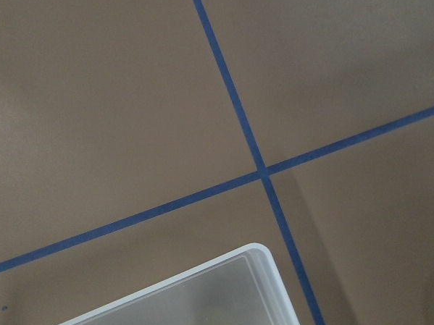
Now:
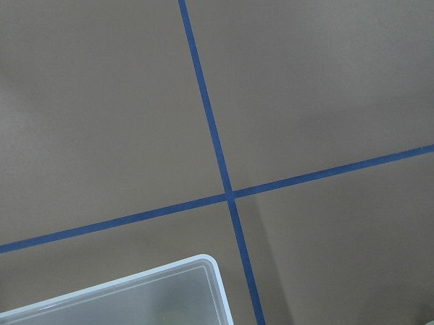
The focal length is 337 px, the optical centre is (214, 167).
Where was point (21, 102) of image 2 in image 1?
[11, 94]
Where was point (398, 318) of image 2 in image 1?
out of view
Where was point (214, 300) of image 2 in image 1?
[260, 292]
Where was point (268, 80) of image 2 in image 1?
[290, 36]
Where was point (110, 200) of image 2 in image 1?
[128, 194]
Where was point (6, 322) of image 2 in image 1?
out of view
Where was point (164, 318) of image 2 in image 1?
[207, 318]
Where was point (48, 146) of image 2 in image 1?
[49, 140]
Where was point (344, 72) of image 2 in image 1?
[376, 16]
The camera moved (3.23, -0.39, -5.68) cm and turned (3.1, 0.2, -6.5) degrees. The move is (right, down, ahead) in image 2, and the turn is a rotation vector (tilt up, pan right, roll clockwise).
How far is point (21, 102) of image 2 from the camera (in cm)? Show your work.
In image 1: (11, 94)
Lens distortion: small
Without the rotation = (11, 94) rotated by (-3.1, -0.2, 6.5) degrees = (20, 90)
Parallax in y = 90 - 102 = -12 px
Pixels from centre = 90 - 167 = -77 px
Depth = (focal length * move down - pixels from centre * move ahead) / parallax = (337 * (-0.39) - (-77) * (-5.68)) / (-12) = (-131.43 - 437.36) / (-12) = -568.79 / (-12) = 47.4 cm
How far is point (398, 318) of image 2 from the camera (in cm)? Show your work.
In image 1: out of view, so can't triangulate
Depth ~ 40.8 cm
